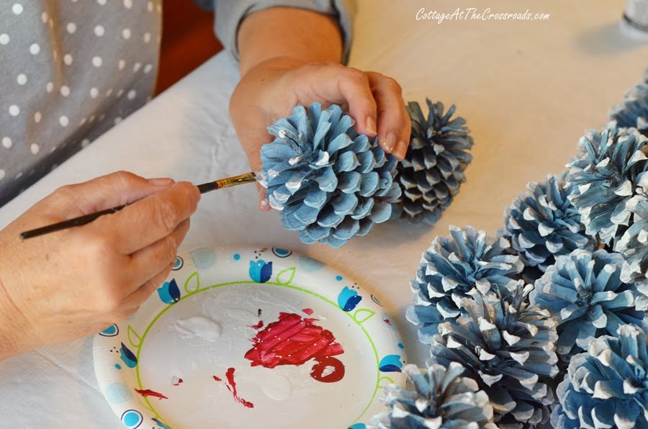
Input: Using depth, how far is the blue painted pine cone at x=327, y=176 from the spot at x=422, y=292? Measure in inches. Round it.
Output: Roughly 4 inches in a straight line.
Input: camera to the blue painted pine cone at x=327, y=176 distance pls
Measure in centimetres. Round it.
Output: Close to 58 centimetres.
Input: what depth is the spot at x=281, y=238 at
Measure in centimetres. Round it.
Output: Depth: 67 centimetres.
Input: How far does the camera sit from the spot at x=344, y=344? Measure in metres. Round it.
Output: 0.61 metres or so.
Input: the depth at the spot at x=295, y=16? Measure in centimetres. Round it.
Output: I'd estimate 79 centimetres.
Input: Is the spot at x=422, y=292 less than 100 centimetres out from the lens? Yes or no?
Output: yes
